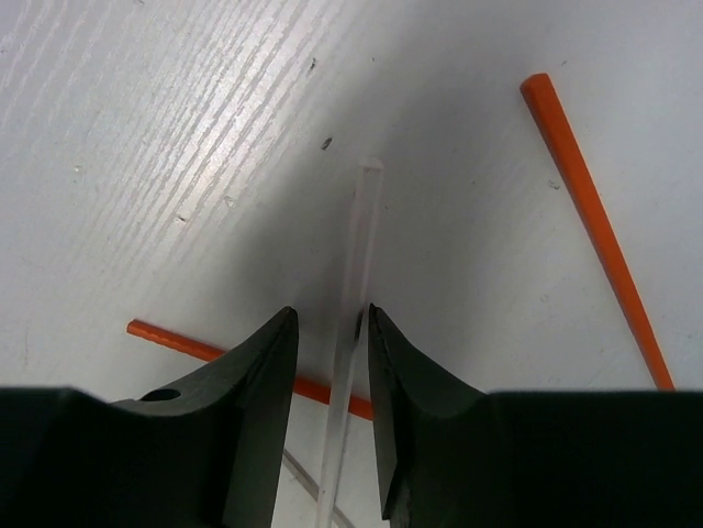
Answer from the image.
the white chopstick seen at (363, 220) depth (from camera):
5.4 in
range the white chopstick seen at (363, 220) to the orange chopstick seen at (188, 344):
2.9 in
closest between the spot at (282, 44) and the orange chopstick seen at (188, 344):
the spot at (282, 44)
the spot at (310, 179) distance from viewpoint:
5.2 in
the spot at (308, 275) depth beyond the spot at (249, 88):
0.9 in
